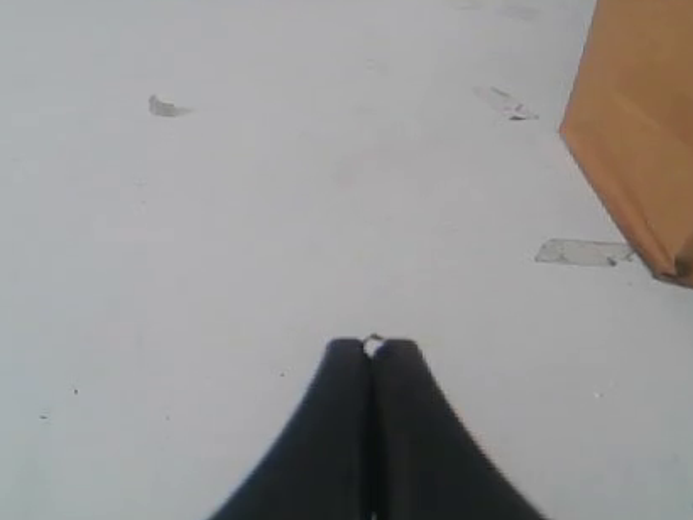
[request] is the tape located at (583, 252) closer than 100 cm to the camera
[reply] yes
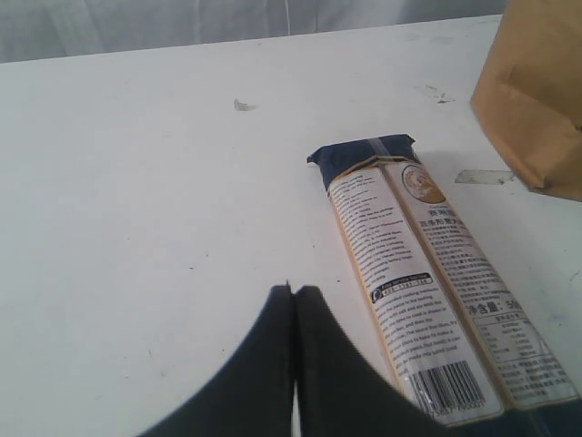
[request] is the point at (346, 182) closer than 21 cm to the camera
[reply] no
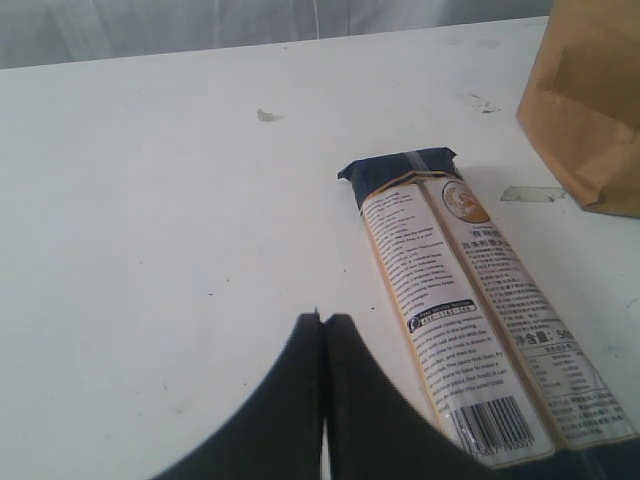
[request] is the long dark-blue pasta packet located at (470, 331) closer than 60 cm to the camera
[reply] yes
